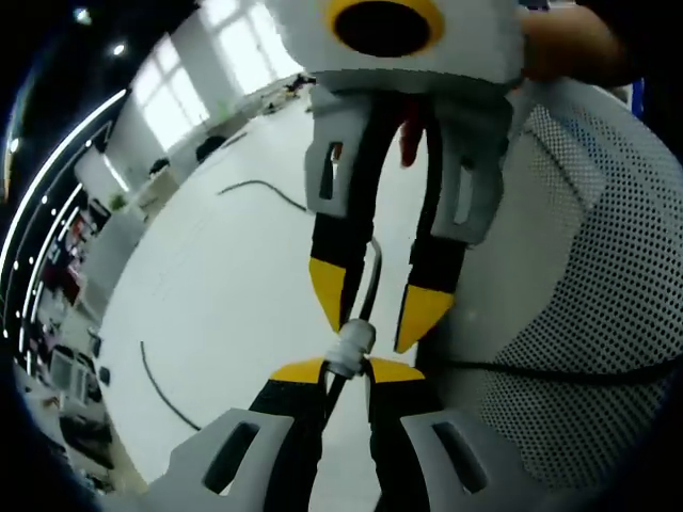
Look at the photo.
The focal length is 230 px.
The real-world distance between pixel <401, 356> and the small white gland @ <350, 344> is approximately 11.9 cm.
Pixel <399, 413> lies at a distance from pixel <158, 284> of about 63.0 cm.
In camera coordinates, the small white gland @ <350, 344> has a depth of 11.1 cm.
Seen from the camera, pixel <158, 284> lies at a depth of 43.9 cm.
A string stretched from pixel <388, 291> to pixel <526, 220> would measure 22.8 cm.
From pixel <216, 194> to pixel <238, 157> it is 27.3 cm.
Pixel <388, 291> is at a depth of 25.2 cm.
